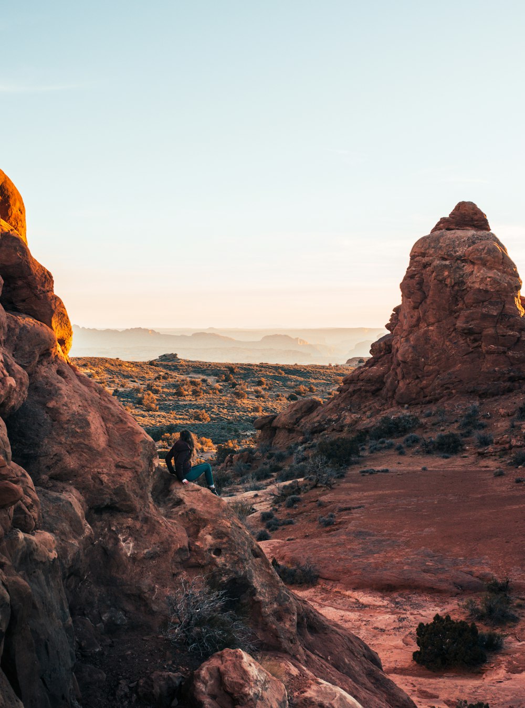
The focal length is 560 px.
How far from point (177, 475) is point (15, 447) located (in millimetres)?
2740

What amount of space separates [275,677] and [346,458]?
23835 mm

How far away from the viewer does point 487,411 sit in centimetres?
3083

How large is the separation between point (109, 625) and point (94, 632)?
289 millimetres

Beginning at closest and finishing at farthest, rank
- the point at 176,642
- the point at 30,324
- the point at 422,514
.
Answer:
the point at 176,642 → the point at 30,324 → the point at 422,514

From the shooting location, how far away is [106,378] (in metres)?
64.9

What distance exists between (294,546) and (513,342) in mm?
20605

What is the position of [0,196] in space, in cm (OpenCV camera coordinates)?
(-379, -228, 810)

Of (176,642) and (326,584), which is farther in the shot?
(326,584)

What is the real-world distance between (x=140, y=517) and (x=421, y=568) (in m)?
11.0

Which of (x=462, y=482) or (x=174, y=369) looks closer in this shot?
(x=462, y=482)

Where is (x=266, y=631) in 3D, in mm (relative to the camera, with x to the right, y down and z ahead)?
(52, 3699, 7457)

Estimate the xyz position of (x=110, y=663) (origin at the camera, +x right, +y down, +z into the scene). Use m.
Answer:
(-1.54, 3.15, 5.69)

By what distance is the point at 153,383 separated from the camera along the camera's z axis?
214 feet

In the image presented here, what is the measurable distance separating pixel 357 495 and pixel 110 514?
17.8m

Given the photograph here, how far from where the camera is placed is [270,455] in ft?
120

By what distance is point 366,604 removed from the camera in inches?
563

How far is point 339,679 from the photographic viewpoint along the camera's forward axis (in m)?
7.34

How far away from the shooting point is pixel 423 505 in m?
21.2

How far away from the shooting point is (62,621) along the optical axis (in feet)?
17.5

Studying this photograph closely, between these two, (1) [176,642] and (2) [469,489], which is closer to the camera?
(1) [176,642]

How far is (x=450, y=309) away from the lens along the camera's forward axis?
34.4m

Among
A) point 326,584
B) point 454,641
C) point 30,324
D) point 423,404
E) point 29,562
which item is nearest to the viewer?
point 29,562
